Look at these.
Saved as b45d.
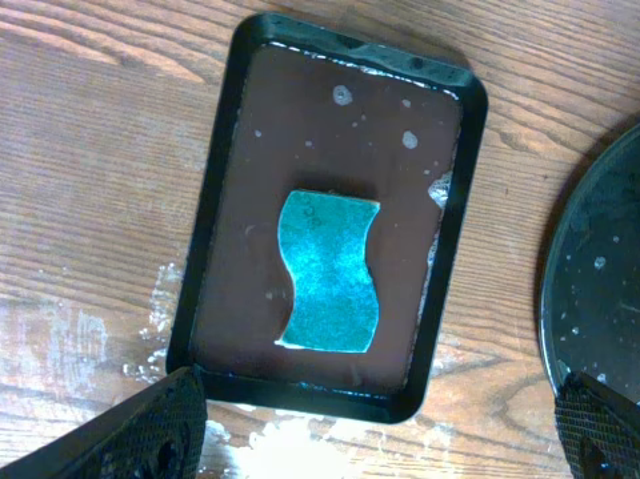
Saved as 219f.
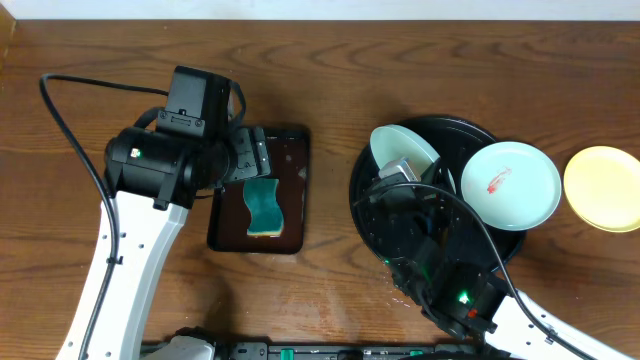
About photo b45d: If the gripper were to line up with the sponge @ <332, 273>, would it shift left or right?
left
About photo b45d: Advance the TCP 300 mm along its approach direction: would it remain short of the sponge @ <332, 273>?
no
